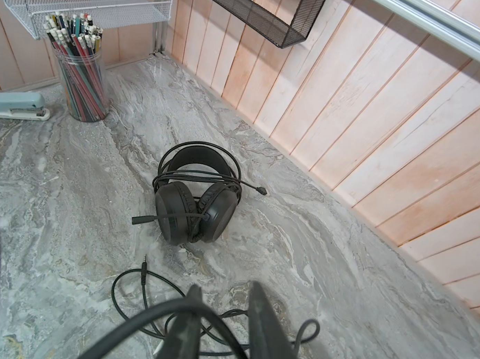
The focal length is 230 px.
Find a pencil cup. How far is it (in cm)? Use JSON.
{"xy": [82, 69], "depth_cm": 44.0}
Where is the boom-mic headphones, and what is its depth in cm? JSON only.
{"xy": [193, 218], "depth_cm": 36.4}
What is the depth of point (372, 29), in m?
0.448
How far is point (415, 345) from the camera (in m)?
0.436
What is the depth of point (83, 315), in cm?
32.9
